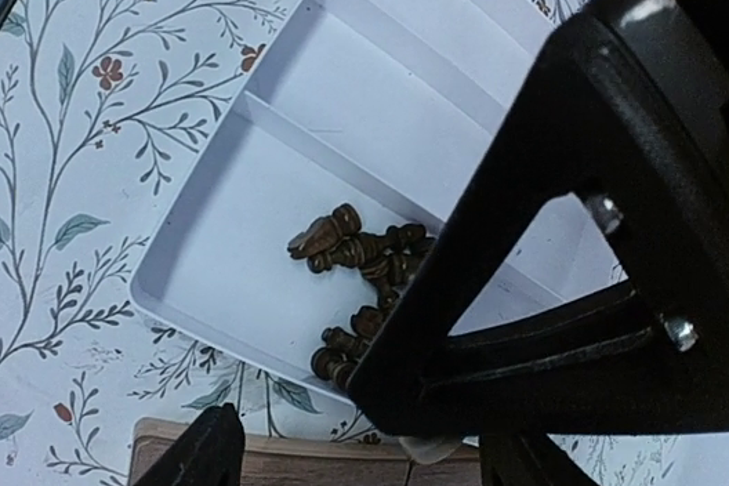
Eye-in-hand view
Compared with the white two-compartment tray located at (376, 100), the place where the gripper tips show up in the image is lower.
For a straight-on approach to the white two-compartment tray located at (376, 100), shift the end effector 0.5 inches to the right and 0.8 inches up.
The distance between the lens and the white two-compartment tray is 10.3 inches.
